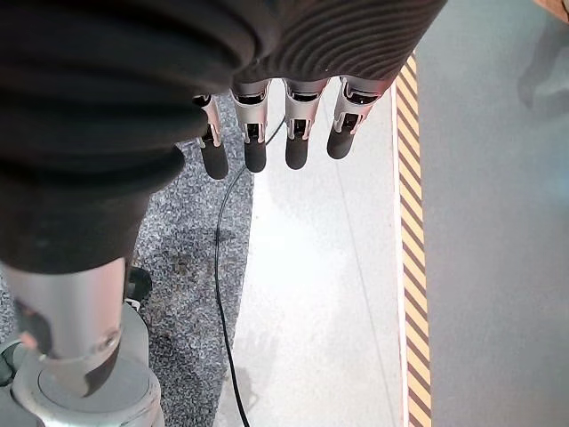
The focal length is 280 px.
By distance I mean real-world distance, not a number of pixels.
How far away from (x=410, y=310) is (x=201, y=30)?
0.866m

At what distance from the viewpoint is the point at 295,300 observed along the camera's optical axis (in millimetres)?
632

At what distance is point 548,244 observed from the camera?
1039 millimetres

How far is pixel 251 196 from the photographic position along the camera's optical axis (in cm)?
60.9

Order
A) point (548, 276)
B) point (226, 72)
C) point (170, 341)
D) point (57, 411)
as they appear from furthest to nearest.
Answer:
point (548, 276) > point (170, 341) > point (57, 411) > point (226, 72)

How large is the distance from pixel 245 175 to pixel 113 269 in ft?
1.825

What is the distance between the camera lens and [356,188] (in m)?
0.745

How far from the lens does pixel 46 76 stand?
3.7cm

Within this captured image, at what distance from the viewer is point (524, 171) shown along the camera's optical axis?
3.424 ft

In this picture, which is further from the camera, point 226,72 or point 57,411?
point 57,411

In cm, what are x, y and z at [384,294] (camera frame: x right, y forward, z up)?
(29.5, 74.1, -17.6)

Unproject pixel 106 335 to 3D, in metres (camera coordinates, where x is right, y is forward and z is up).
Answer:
(-0.049, 0.083, -0.032)

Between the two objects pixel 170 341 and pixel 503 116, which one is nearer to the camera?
pixel 170 341

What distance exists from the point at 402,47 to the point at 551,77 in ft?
5.672

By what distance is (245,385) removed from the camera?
57.5cm

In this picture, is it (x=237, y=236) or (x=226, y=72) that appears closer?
(x=226, y=72)

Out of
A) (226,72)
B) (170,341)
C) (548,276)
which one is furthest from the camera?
(548,276)

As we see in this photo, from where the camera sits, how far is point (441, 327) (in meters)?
0.812

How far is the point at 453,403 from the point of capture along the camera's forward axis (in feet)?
2.639

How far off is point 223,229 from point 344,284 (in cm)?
33.1

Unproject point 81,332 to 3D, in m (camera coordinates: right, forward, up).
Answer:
(-0.047, 0.069, -0.026)

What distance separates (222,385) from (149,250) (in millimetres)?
299

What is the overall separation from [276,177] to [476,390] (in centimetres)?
87.2
